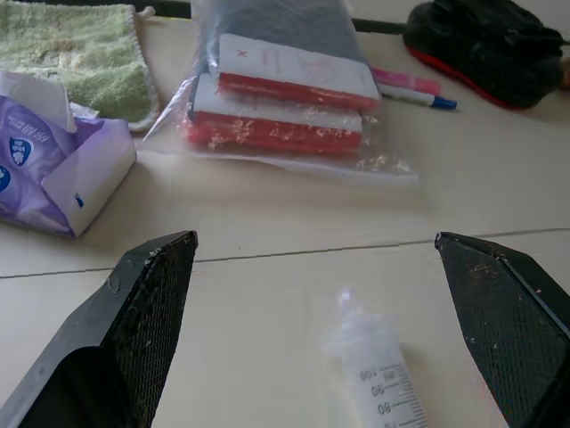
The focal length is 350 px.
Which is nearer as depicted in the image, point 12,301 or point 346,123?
point 12,301

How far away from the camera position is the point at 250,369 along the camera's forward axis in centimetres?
21.6

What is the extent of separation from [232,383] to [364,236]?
0.509 ft

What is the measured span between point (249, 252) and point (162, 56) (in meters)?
0.272

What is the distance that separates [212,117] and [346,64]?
0.151m

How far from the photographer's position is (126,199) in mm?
278

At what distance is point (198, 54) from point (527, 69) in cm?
40.0

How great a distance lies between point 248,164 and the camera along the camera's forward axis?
32.3cm

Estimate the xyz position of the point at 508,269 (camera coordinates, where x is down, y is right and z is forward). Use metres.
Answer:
(0.011, 0.046, 0.073)

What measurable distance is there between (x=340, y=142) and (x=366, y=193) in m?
0.053

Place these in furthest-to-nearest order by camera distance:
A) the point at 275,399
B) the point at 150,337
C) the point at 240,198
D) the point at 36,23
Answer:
the point at 36,23
the point at 240,198
the point at 275,399
the point at 150,337

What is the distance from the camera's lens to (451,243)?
9.6cm

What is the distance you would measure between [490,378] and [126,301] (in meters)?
0.078

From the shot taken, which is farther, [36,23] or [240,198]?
[36,23]

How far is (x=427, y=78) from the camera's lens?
0.480 meters

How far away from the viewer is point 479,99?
0.469 m

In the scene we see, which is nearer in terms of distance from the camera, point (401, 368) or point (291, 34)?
point (401, 368)

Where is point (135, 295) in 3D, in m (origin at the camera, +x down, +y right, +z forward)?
(0.015, -0.028, 0.065)

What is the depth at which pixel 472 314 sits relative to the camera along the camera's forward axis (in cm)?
8.6

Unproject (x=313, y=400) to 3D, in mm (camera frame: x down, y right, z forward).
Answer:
(112, 16, 210)

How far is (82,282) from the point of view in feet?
0.756

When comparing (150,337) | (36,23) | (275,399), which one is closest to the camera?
(150,337)

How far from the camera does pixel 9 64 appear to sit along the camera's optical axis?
332mm
